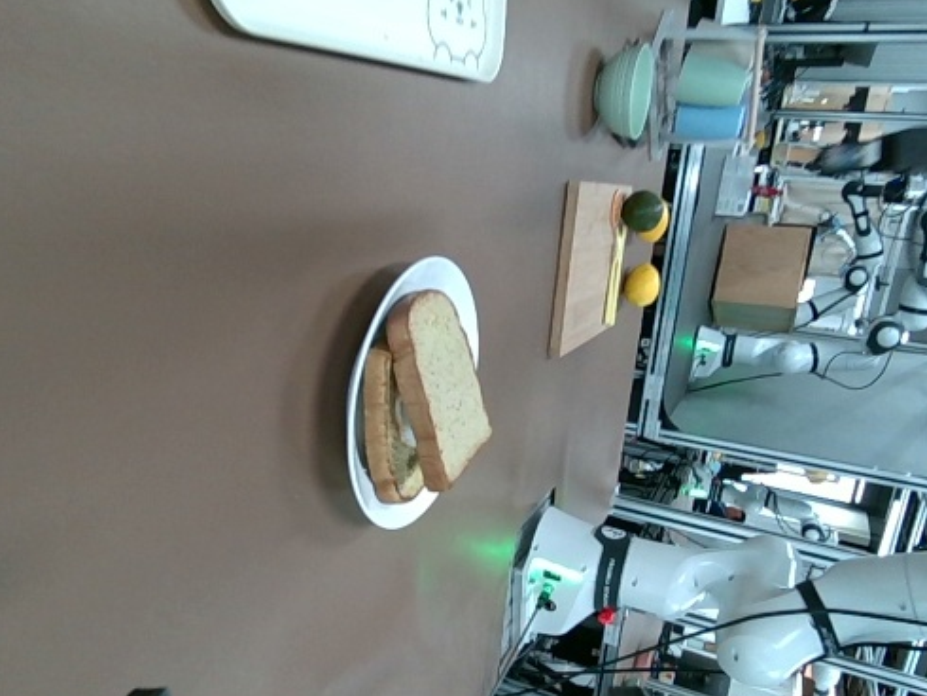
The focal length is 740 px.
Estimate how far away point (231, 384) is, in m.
0.434
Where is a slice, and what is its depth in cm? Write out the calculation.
Position in the image: (434, 360)
Edge pixels: (414, 293), (461, 472)
Apparent size = sqrt((461 - 414)^2 + (472 - 293)^2) = 185 px
True size ≈ 14.0 cm
Depth = focal length * true size / apparent size = 740 * 14.0 / 185 = 56.0 cm
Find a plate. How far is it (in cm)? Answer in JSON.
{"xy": [437, 273], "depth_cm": 58.9}
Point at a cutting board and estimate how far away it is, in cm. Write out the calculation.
Position in the image: (585, 254)
Edge pixels: (581, 344), (600, 185)
Apparent size = sqrt((600 - 581)^2 + (344 - 185)^2) = 160 px
True size ≈ 23.5 cm
Depth = focal length * true size / apparent size = 740 * 23.5 / 160 = 108.7 cm
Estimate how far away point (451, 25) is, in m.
0.580
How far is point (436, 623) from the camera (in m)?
0.832
